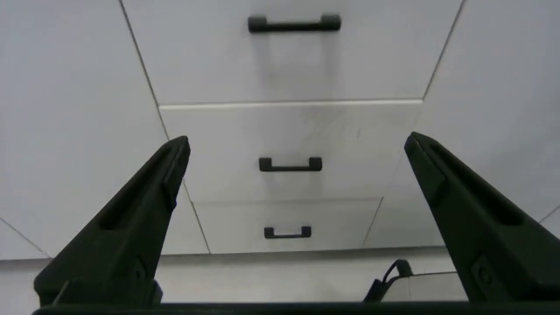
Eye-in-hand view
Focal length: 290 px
> depth from camera for the spot at pixel x=423, y=261
(in centimeters) Just the number.
75.8
> What's the distance from my viewpoint to the spot at pixel x=83, y=165, in centimeters? Just the number.
47.9
> Is the spot at pixel x=511, y=274 nearer the camera than the spot at pixel x=407, y=49 is? (yes/no)
yes
> Estimate how far from the lens the spot at pixel x=471, y=249 is. (in centimeters) Just the number.
8.5
> How far away does the spot at pixel x=261, y=93 sit from the point where this was shot, in centimeters? Just the number.
39.4
> Give me the direct distance from the spot at pixel x=407, y=49 to the spot at pixel x=98, y=199. (in centimeters) Just the number.
58.1
> Distance from camera to the spot at pixel x=98, y=199: does it exceed 40 centimetres? (yes/no)
yes
